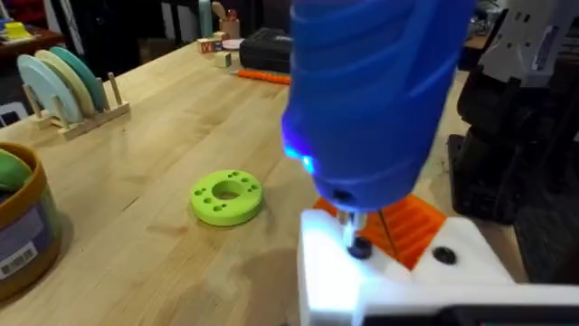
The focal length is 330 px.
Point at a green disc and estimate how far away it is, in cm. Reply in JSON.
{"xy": [228, 191], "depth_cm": 42.0}
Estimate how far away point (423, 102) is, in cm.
10.4
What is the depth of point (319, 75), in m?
0.11
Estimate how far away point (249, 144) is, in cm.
52.8
